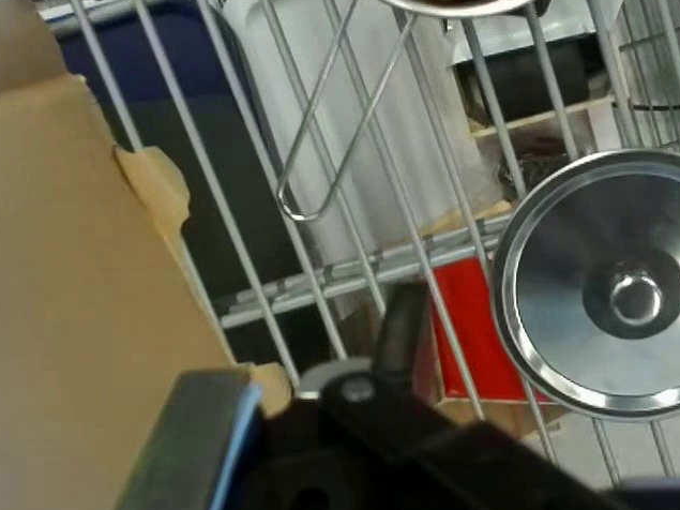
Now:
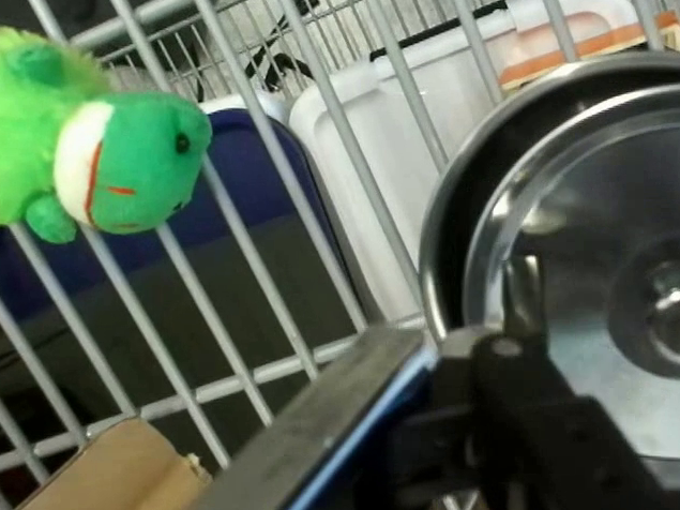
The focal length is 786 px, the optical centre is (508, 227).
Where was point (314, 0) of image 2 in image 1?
out of view
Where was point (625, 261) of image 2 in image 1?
moved
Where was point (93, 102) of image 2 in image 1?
out of view
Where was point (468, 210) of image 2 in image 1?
moved
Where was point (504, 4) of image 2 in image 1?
out of view
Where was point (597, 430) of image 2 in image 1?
on the gripper
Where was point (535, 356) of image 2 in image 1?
on the gripper
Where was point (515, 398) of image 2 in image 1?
on the gripper
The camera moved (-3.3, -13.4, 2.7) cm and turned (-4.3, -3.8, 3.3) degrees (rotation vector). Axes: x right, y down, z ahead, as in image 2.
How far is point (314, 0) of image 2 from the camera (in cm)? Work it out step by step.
Match in image 1: out of view, so can't triangulate
Depth: about 87.4 cm
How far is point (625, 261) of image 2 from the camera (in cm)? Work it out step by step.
Match in image 1: it moved, so can't triangulate
Depth: about 17.7 cm
